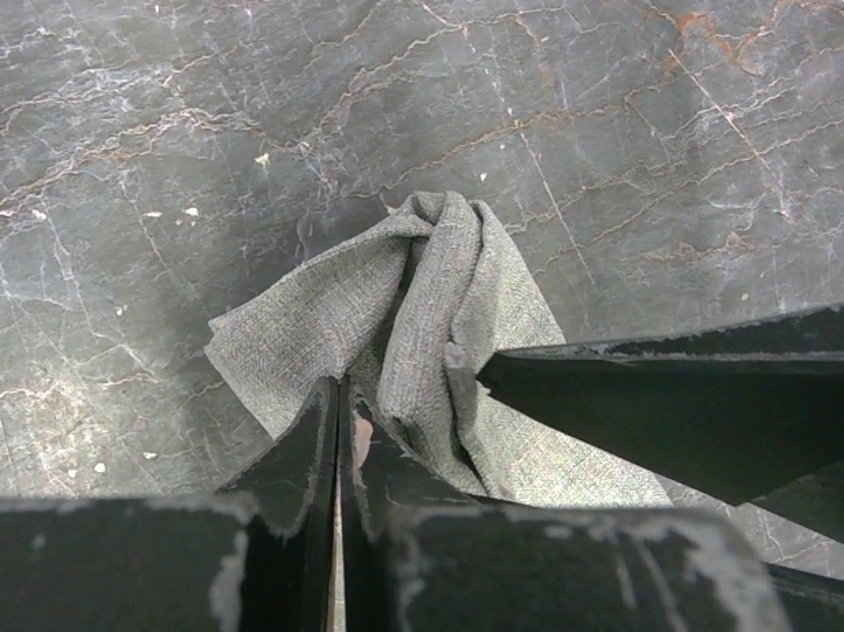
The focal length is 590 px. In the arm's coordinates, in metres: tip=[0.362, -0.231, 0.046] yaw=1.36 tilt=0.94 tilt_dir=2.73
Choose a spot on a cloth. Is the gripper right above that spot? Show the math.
Cloth: pixel (396, 312)
Spot straight below the gripper: (311, 381)
Error right in the picture: about 0.017 m
Error up in the picture: about 0.020 m
Picture right, in the arm's axes = (cos(yaw), sin(yaw)) = (cos(1.36), sin(1.36)) = (0.209, 0.978)
Picture up, in the arm's axes = (-sin(yaw), cos(yaw)) = (-0.978, 0.209)
Move = error right * picture right + error up * picture up = 0.017 * (0.209, 0.978) + 0.020 * (-0.978, 0.209) = (-0.016, 0.021) m
Target = tip + move = (0.362, -0.231) + (-0.016, 0.021) = (0.346, -0.210) m
Length of the move = sqrt((-0.016)^2 + 0.021^2) = 0.026 m
Lined up (within 0.02 m)? 0.026 >= 0.02, so no
